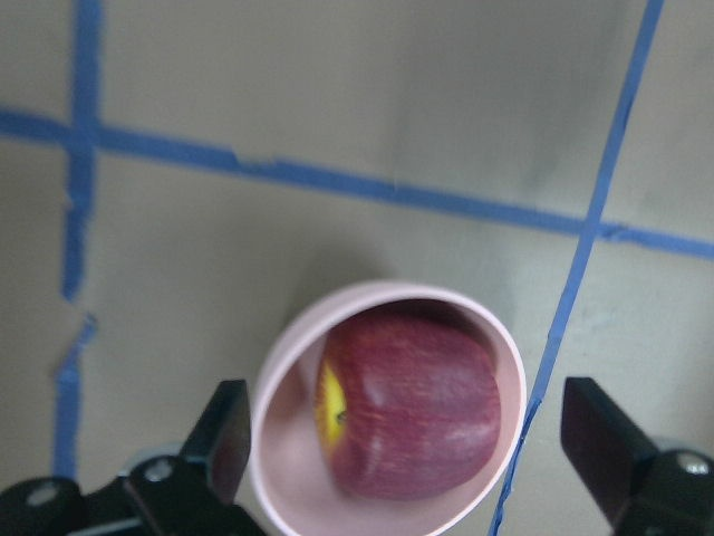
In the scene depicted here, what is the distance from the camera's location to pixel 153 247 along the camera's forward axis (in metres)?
0.217

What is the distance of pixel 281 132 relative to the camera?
220 millimetres

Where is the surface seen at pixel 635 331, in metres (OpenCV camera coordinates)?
(0.166, 0.040, 0.322)

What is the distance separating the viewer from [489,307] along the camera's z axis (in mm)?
281

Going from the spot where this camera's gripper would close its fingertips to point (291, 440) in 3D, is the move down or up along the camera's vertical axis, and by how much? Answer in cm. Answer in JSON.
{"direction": "down", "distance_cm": 4.2}

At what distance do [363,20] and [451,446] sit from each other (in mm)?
177

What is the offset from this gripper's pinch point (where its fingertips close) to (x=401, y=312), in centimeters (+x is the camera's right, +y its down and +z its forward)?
(0.4, -1.9, 6.7)

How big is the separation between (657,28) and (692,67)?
0.109 feet

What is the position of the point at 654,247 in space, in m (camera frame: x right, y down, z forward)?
(0.170, -0.011, 0.307)

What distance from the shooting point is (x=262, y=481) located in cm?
21.0

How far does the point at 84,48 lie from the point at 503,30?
0.574 feet

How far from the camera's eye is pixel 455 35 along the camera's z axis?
23.2cm

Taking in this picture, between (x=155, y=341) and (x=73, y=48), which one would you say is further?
(x=155, y=341)

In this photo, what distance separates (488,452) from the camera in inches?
8.61

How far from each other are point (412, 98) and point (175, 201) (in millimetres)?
112

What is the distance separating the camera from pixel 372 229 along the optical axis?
0.246 meters

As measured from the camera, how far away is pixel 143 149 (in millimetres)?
205

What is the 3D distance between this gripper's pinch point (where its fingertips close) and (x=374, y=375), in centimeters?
4.2

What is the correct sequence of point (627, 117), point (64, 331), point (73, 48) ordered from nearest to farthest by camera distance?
point (73, 48), point (64, 331), point (627, 117)

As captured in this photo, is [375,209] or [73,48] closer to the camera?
[73,48]

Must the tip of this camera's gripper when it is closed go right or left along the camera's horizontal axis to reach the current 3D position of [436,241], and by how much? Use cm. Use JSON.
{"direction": "right", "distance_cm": 2.4}

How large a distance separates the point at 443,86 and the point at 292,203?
87 millimetres

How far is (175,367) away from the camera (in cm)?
23.5

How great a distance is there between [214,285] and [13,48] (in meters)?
0.113

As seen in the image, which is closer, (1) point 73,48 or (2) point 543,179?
(1) point 73,48

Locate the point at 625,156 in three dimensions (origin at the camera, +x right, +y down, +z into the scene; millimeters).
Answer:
(140, -59, 281)

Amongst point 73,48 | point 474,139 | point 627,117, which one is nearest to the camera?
point 73,48
